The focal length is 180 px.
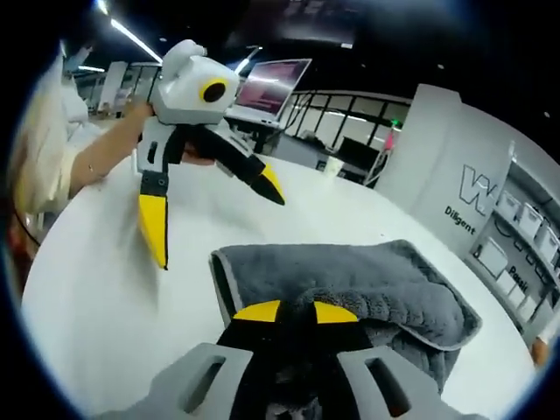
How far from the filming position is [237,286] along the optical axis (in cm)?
14.1

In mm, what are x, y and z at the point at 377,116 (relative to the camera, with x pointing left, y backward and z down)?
(-1865, -3234, -2167)

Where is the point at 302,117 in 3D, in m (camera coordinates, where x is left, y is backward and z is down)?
(-0.387, -5.493, -3.309)

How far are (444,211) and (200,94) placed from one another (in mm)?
2718

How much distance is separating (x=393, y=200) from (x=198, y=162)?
2695 mm

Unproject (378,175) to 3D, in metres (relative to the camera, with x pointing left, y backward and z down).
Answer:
(-1.303, -2.487, -0.628)

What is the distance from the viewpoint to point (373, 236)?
0.379m

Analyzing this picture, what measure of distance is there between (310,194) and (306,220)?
0.156 metres

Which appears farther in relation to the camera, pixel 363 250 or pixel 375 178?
pixel 375 178

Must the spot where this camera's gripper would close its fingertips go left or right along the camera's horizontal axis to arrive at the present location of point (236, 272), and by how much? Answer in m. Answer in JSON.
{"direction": "left", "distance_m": 0.059}

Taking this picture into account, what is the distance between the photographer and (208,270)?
15.3 cm

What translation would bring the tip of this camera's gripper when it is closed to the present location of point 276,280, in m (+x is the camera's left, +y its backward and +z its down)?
(0.024, -0.028, -0.001)

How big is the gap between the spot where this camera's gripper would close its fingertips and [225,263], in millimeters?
76

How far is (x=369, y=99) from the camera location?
334.1 centimetres

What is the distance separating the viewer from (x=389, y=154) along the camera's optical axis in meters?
2.305

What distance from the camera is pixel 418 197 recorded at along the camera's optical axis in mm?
2093

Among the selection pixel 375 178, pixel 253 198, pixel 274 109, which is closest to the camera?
pixel 253 198

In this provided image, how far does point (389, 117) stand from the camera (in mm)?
2980

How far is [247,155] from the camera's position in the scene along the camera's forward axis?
20.2cm

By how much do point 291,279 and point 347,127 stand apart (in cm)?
461.3

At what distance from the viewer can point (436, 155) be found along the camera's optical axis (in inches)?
71.97

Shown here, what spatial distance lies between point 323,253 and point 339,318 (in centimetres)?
12.9

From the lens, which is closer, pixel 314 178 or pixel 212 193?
pixel 212 193

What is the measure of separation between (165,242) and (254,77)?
0.747m

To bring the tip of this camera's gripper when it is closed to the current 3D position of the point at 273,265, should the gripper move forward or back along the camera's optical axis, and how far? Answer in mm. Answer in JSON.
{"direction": "forward", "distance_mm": 41}

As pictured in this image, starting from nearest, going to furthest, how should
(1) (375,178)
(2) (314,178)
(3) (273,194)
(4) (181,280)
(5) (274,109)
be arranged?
(4) (181,280), (3) (273,194), (5) (274,109), (2) (314,178), (1) (375,178)

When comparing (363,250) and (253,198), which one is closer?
(363,250)
